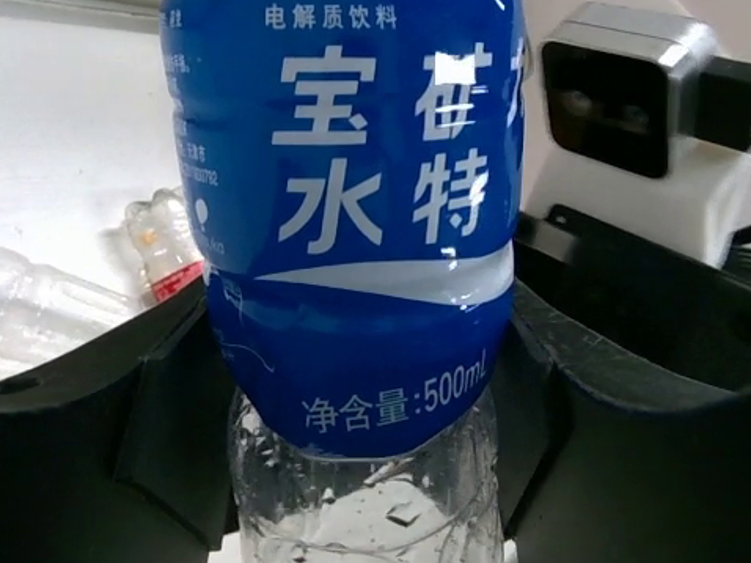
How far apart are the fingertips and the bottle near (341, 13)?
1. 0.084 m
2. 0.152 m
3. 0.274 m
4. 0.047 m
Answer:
1. 0.084 m
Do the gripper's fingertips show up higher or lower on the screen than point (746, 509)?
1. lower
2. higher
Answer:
2. higher
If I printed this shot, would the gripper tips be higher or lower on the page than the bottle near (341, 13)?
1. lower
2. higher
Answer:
1. lower
